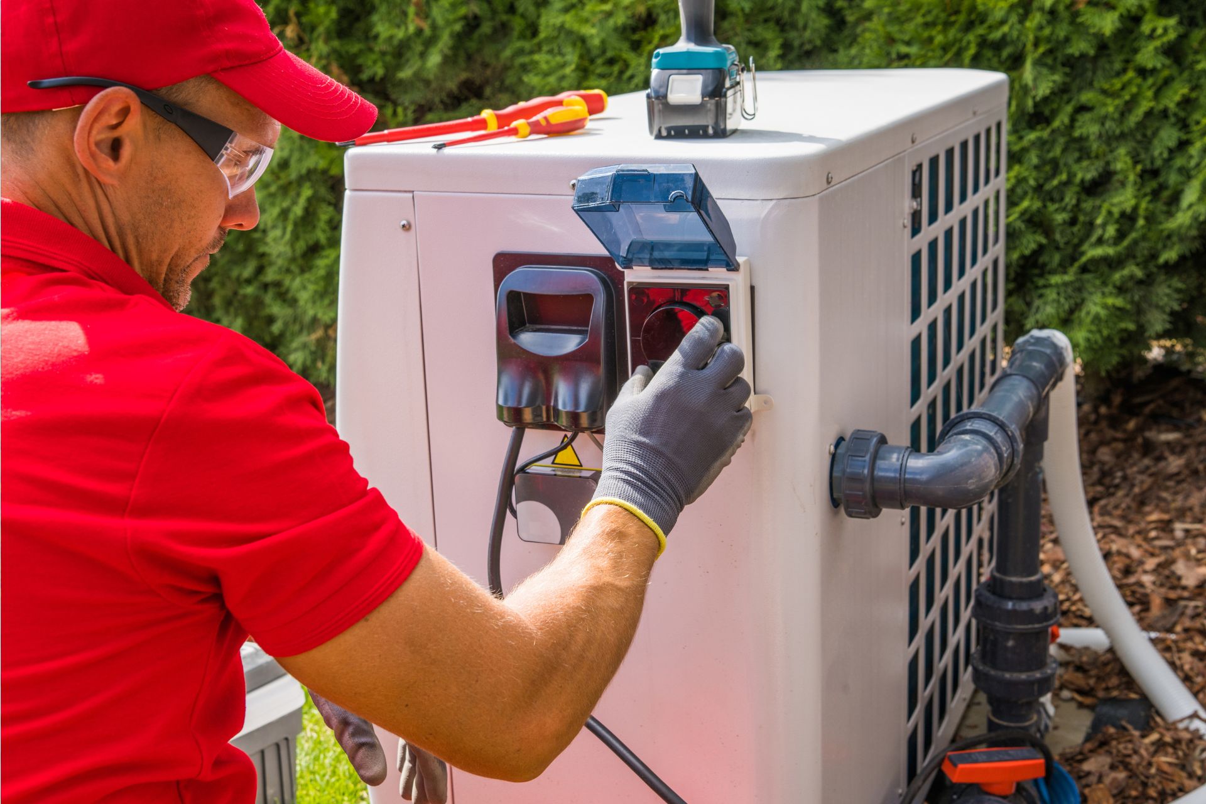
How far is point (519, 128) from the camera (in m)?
2.897
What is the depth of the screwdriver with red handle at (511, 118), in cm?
296.1
